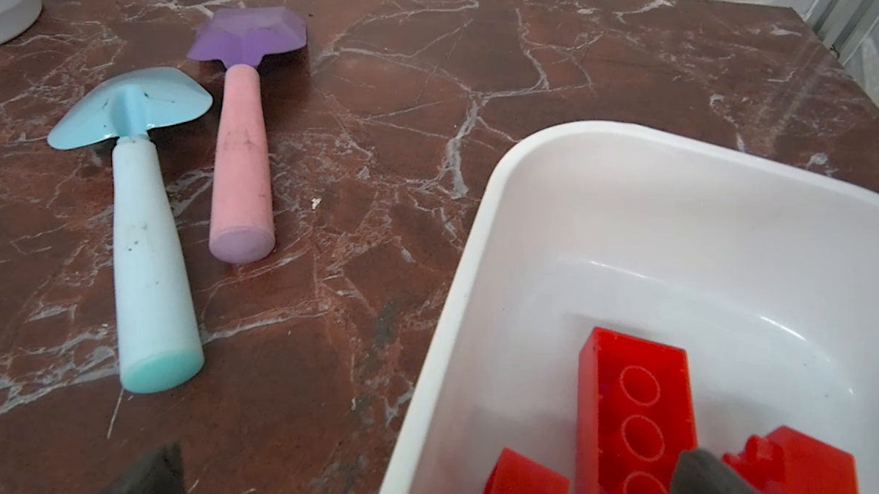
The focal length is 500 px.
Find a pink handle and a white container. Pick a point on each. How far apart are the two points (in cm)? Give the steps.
Pink handle: at (240, 234), depth ≈ 19.9 cm
White container: at (852, 329), depth ≈ 18.6 cm
Difference across the image ≈ 23.6 cm
Depth difference = 19.9 − 18.6 = 1.3 cm
Distance = √(difference across the image² + depth difference²) = √(23.6² + 1.3²) = 23.6 cm
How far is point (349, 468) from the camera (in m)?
0.165
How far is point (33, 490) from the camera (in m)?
0.155
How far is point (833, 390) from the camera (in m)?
0.188
